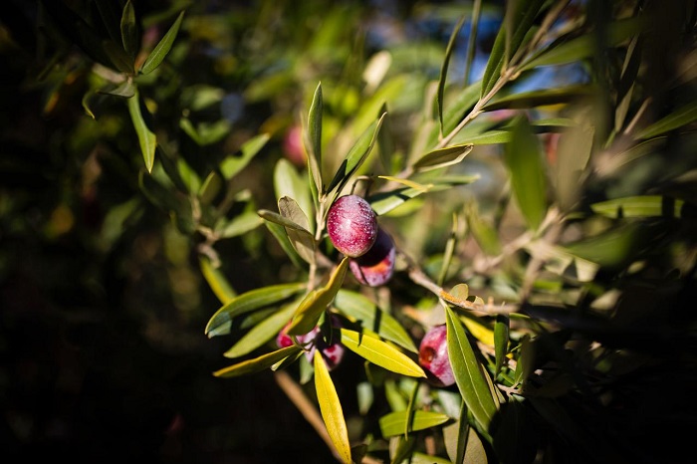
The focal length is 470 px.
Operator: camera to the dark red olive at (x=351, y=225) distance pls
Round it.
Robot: About 6 in.
